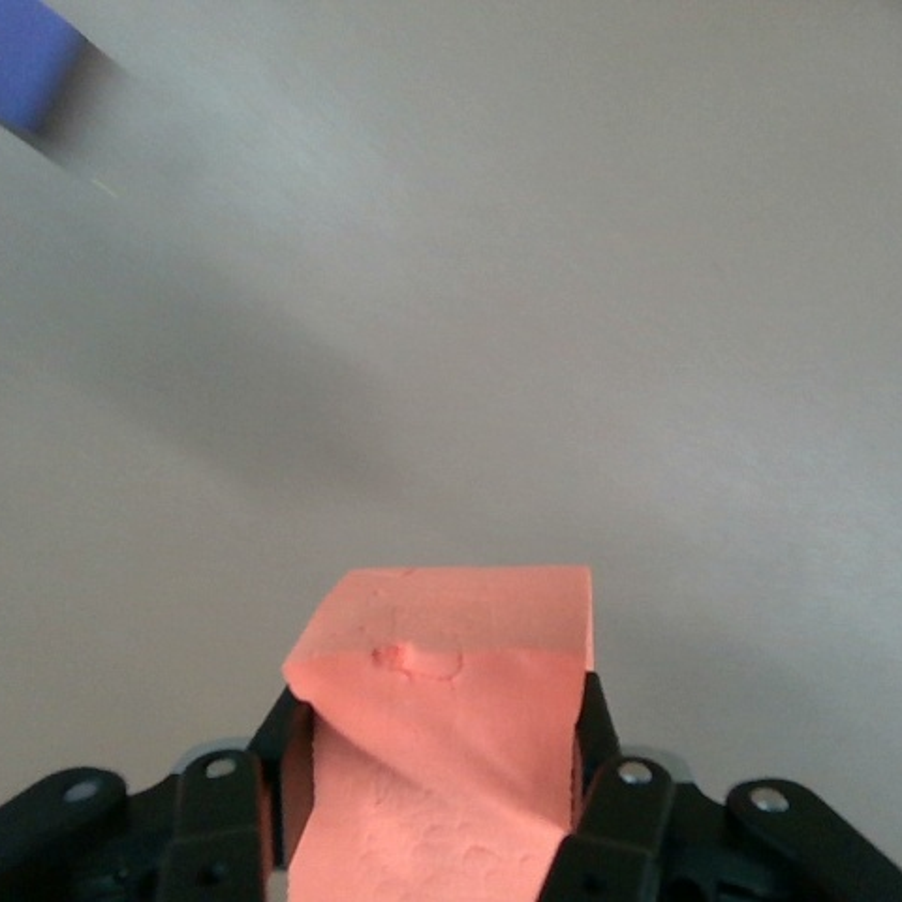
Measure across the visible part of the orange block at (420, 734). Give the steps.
True span: about 5.0 cm
Opposite edges: (316, 734), (574, 734)
Span in pixels = 574 - 316 = 258 px
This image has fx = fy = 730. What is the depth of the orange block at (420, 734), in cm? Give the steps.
Depth = focal length * true span / span in pixels = 730 * 5.0 / 258 = 14.1 cm
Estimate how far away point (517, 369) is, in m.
0.385
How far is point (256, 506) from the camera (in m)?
0.398
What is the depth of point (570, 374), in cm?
38.5
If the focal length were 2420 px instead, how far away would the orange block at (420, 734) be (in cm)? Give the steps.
Depth = focal length * true span / span in pixels = 2420 * 5.0 / 258 = 46.9 cm
